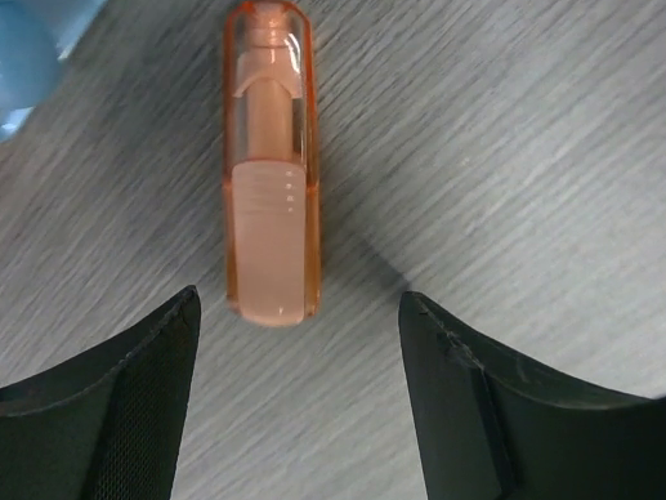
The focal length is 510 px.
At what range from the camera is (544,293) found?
5.99 inches

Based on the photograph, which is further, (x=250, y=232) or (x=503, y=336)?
(x=503, y=336)

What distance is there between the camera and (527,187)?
13.8 centimetres

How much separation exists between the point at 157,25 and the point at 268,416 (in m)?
0.130

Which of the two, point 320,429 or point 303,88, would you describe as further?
point 320,429

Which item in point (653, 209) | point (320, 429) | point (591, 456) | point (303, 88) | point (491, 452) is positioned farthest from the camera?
point (320, 429)

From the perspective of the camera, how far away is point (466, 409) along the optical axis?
0.090m

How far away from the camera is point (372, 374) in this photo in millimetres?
169

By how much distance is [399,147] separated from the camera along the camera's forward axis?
134mm

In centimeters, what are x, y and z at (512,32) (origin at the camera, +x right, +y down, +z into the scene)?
(4.3, -5.2, 12.0)

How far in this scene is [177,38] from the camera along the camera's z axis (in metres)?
0.124

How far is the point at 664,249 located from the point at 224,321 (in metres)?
0.131

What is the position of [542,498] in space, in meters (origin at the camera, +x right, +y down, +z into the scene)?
(0.027, 0.032, 0.067)

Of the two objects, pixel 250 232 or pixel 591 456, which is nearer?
pixel 591 456

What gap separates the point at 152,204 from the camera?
0.144 metres

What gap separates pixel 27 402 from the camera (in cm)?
6.9

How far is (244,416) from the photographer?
7.08 inches

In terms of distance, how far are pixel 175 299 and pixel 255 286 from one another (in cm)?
2.2

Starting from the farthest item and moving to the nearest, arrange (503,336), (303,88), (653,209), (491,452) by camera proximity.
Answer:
(503,336) > (653,209) > (303,88) > (491,452)

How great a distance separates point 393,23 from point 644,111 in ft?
0.220

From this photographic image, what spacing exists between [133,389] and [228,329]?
0.240ft

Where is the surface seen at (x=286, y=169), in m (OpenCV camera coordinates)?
(-0.012, -0.020, 0.124)
